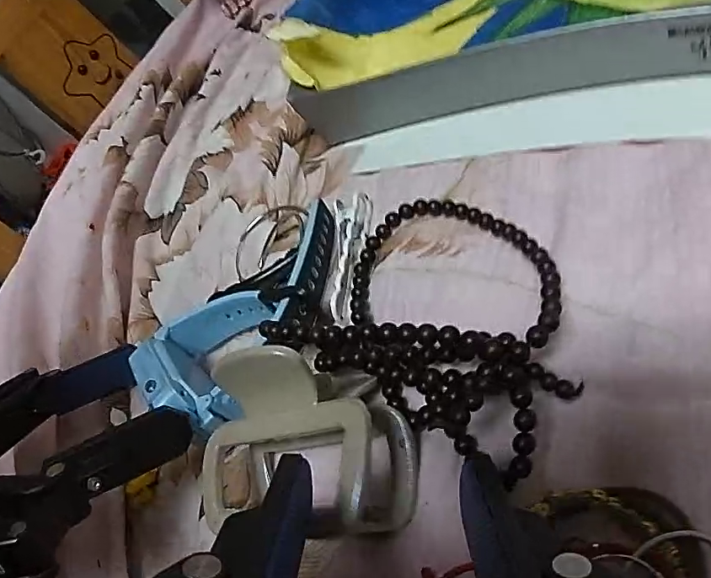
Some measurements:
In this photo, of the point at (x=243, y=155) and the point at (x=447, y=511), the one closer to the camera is the point at (x=447, y=511).
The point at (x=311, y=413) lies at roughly thirteen centimetres from the camera.
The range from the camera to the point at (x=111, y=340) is twenty-six centimetres.
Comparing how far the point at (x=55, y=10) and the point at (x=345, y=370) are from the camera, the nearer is the point at (x=345, y=370).
